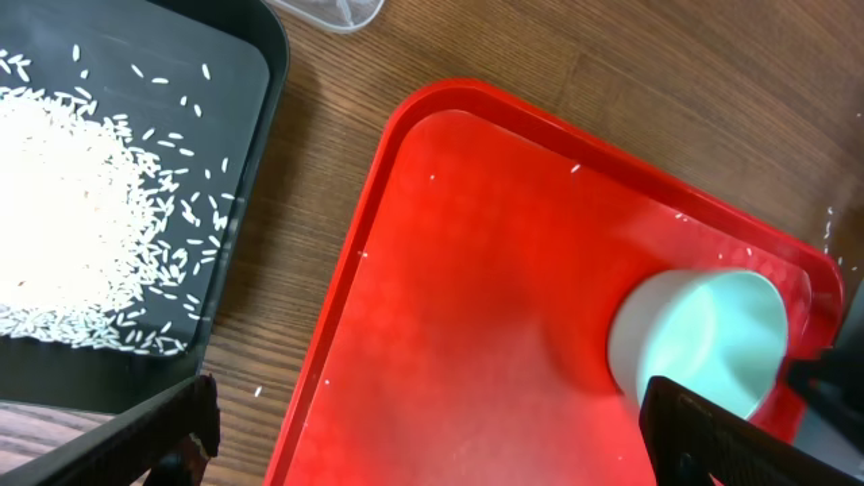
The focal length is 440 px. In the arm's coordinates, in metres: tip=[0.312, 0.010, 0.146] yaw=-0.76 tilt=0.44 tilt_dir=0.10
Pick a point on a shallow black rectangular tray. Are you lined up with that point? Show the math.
Shallow black rectangular tray: at (258, 81)
Spot straight below the gripper: (349, 273)
Gap right in the picture: about -0.044 m
Gap up in the picture: about 0.097 m
Picture right, in the arm's axes = (cos(yaw), sin(yaw)) = (cos(-0.76), sin(-0.76)) = (0.725, -0.689)
Picture up, in the arm's axes = (-sin(yaw), cos(yaw)) = (0.689, 0.725)
Move = gap right * picture right + gap up * picture up = -0.044 * (0.725, -0.689) + 0.097 * (0.689, 0.725) = (0.035, 0.101) m
New position = tip + move = (0.312, 0.010) + (0.035, 0.101) = (0.347, 0.111) m
Distance to move = sqrt(0.035^2 + 0.101^2) = 0.107 m
Lined up (within 0.02 m)? 0.107 >= 0.02, so no
